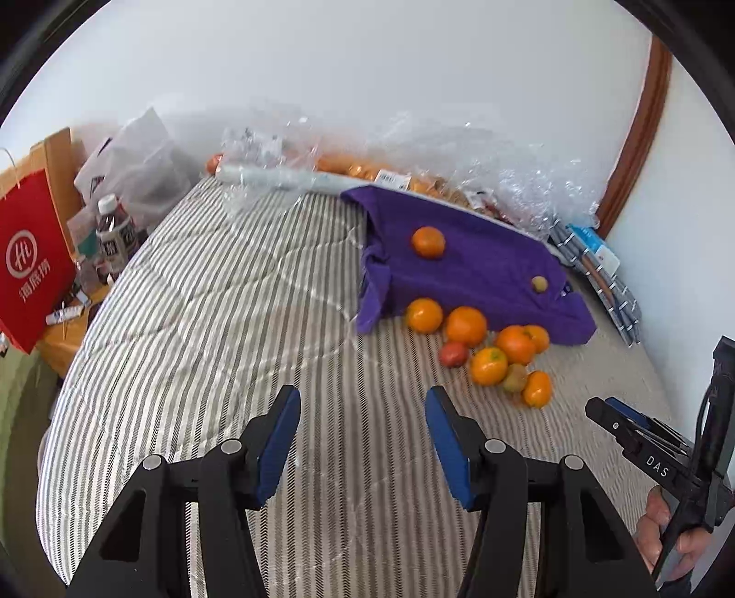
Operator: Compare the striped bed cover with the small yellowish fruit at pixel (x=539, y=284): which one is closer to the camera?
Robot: The striped bed cover.
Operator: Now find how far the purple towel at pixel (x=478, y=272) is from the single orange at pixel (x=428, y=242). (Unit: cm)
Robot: 8.0 cm.
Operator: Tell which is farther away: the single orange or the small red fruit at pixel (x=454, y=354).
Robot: The single orange.
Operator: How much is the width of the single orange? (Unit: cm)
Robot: 4.2 cm.
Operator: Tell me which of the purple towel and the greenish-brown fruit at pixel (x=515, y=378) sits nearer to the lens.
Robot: The greenish-brown fruit.
